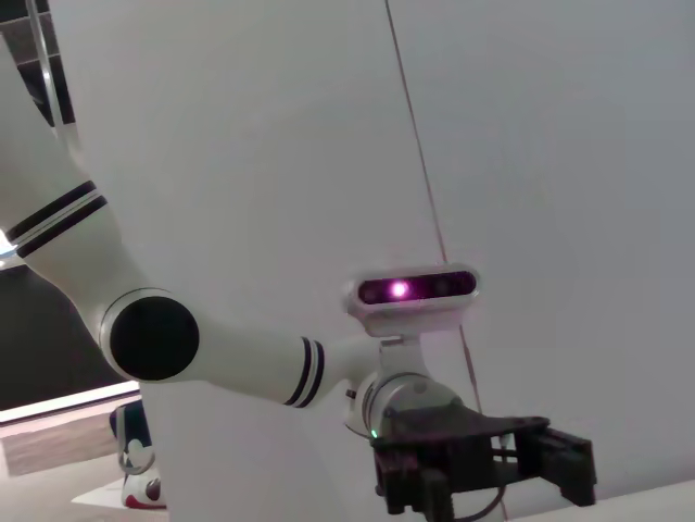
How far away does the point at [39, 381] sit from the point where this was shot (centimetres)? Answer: 413.8 cm.
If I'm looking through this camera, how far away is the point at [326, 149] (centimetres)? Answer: 75.7 cm.
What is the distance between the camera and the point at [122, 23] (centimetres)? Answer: 75.3 cm.
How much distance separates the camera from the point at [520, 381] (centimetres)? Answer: 77.4 cm.
